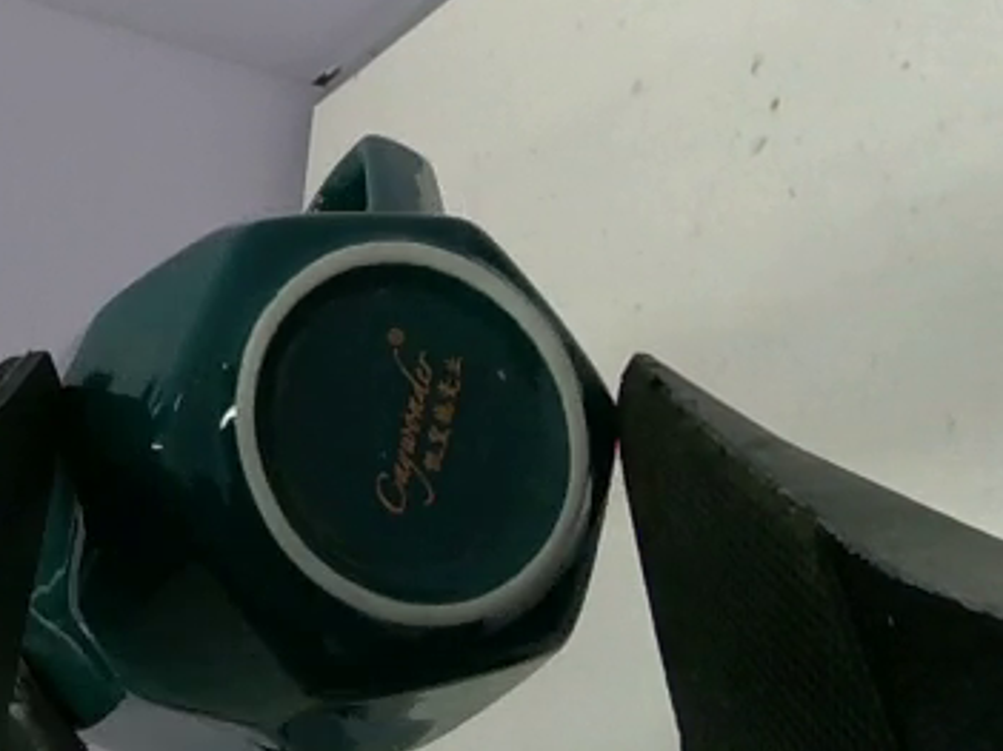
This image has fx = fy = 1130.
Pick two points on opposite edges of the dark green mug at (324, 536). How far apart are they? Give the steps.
Physical size ≈ 6.3 cm
Edge pixels: (146, 278), (455, 724)
Size in the image = √((455 - 146)² + (724 - 278)²) = 543 px
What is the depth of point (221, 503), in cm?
11.4
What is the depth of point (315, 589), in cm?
11.3
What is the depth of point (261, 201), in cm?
107.7
